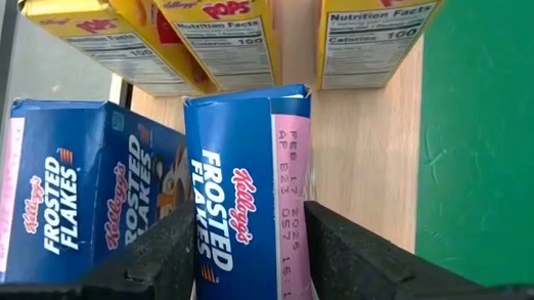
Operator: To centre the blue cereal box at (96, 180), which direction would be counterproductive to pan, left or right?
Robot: right
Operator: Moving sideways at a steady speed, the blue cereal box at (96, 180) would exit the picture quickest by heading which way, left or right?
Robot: left
